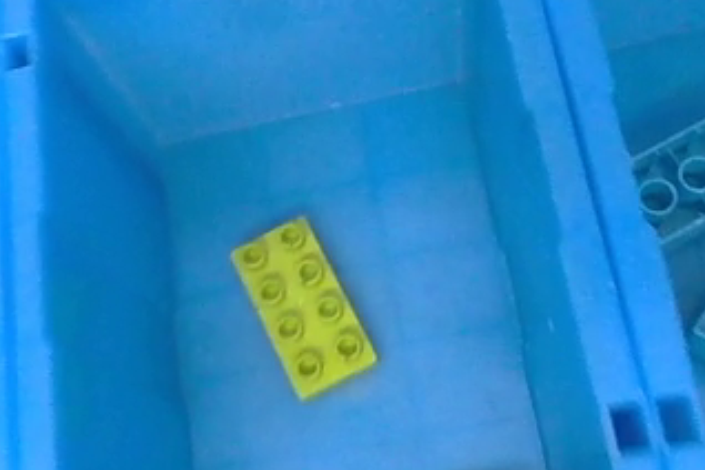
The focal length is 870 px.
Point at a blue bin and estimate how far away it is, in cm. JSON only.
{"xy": [324, 49], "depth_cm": 30.8}
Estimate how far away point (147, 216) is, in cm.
32.1
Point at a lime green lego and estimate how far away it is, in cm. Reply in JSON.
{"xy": [324, 349], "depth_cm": 31.4}
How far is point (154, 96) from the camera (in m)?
0.320
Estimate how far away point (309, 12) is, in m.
0.287
